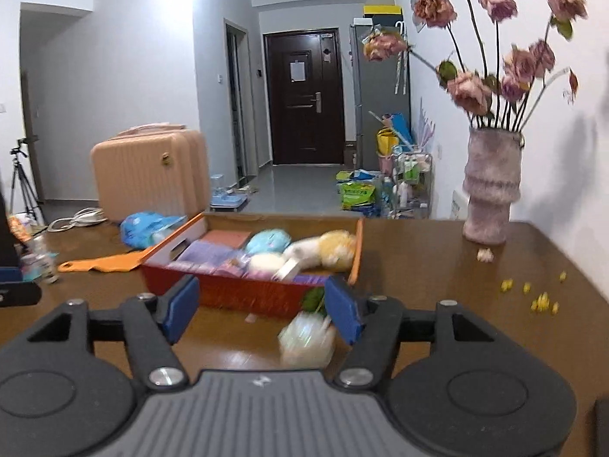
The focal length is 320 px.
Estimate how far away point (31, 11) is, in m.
2.453
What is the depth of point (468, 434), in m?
0.035
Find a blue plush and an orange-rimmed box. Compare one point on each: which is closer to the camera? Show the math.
Blue plush: pixel (270, 240), depth ≈ 59.2 cm
Orange-rimmed box: pixel (258, 297), depth ≈ 42.5 cm
Compare the depths: 42.5 < 59.2
Answer: orange-rimmed box
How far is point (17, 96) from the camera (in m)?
2.213
